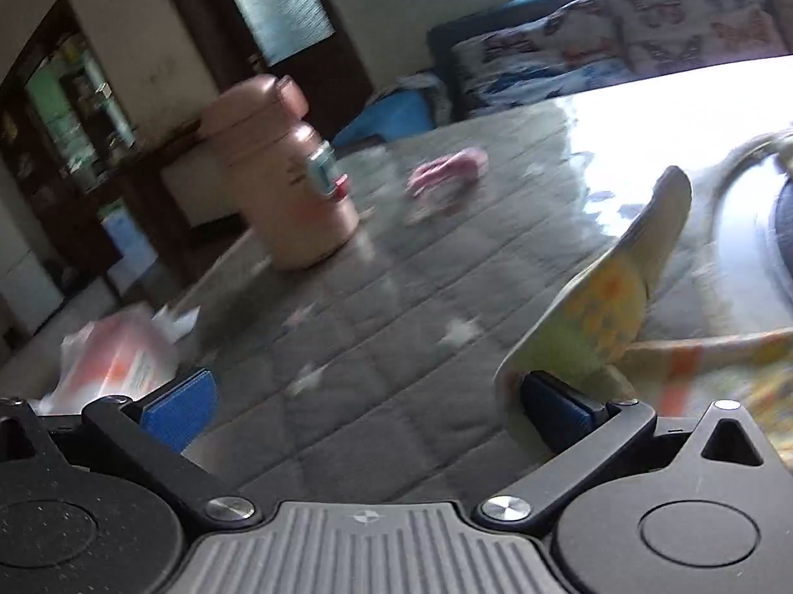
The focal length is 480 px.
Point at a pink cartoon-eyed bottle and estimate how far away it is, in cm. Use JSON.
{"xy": [288, 185], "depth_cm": 35.2}
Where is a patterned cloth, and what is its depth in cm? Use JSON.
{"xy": [689, 6], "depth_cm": 113.1}
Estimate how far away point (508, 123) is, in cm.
47.2
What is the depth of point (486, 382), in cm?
19.9
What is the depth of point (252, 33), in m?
2.409
